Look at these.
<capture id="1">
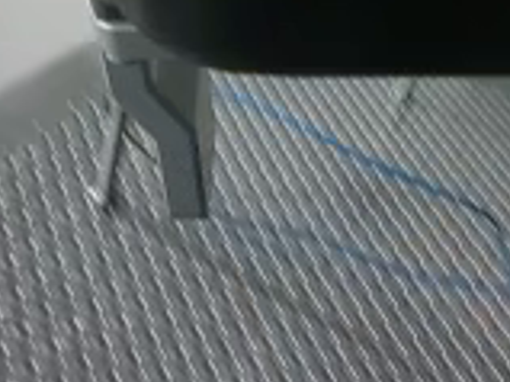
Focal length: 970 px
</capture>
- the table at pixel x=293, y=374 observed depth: 23 inches
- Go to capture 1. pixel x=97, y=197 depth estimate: 26 inches
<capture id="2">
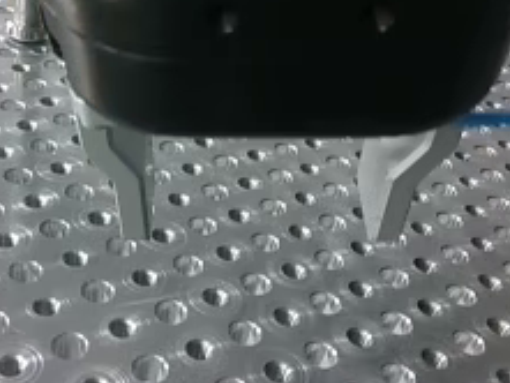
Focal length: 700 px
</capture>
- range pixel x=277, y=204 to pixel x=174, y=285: 2 inches
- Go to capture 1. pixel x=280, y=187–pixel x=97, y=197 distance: 6 inches
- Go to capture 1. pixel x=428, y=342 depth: 25 inches
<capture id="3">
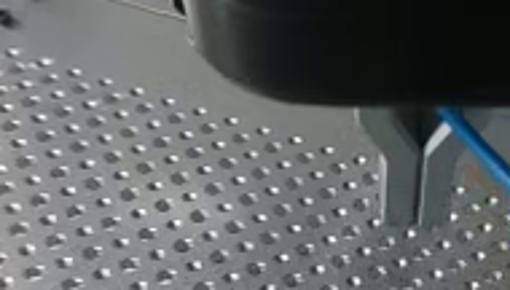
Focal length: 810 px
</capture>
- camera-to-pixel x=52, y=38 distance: 21 inches
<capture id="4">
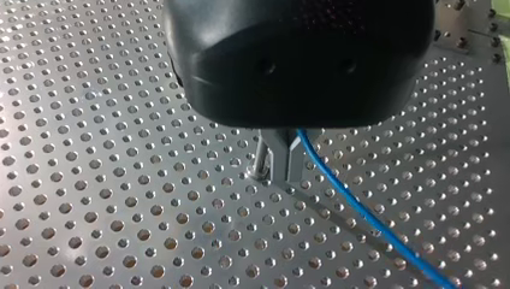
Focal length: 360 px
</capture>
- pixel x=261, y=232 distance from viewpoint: 11 inches
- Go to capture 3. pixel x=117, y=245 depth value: 17 inches
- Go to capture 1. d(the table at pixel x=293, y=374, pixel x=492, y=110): 17 inches
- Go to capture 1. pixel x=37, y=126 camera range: 29 inches
